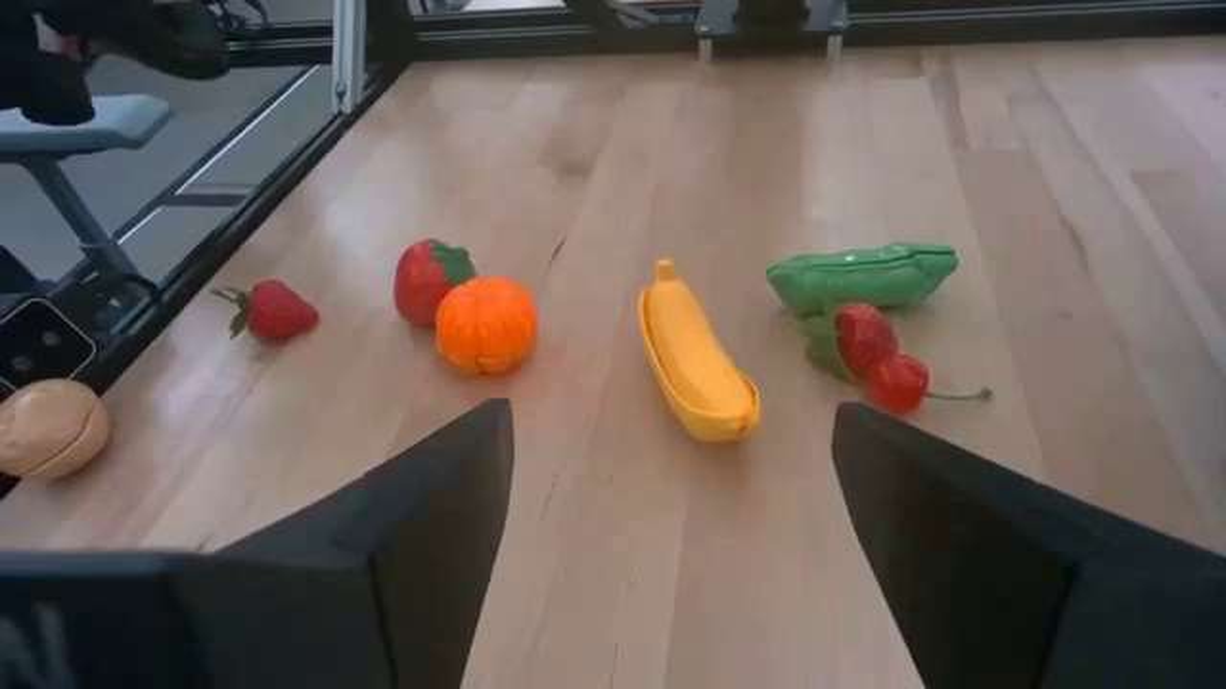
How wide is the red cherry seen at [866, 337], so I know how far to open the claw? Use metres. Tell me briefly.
Probably around 0.025 m.
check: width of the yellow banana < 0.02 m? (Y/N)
N.
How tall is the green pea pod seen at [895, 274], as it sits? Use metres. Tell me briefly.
Its top is 0.031 m up.
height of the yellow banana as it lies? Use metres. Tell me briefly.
I'd say 0.039 m.
